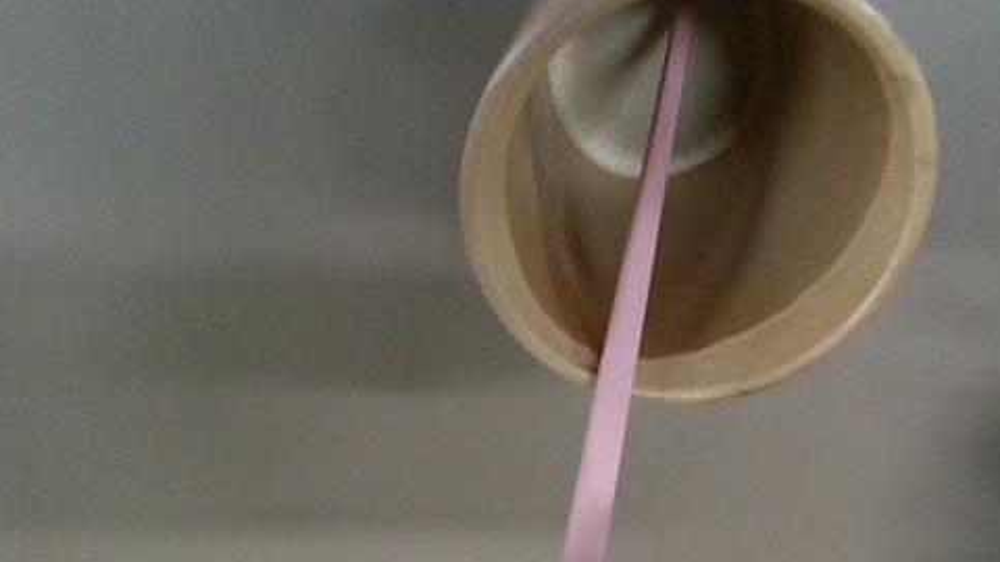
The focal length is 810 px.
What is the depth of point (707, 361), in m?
0.163
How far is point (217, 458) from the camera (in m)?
0.328
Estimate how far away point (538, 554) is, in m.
0.359
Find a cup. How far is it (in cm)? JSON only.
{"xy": [807, 146], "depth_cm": 18.6}
